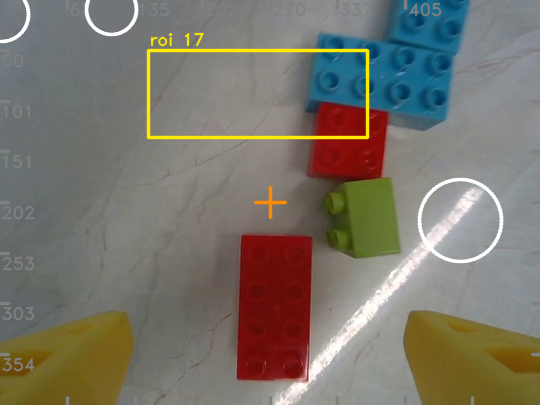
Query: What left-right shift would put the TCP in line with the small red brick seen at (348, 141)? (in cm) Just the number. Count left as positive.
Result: -3.7
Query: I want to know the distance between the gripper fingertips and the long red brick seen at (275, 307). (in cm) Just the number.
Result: 5.3
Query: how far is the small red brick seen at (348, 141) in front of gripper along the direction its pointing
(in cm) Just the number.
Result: 7.7
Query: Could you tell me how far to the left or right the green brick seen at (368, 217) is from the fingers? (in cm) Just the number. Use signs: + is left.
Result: -4.1
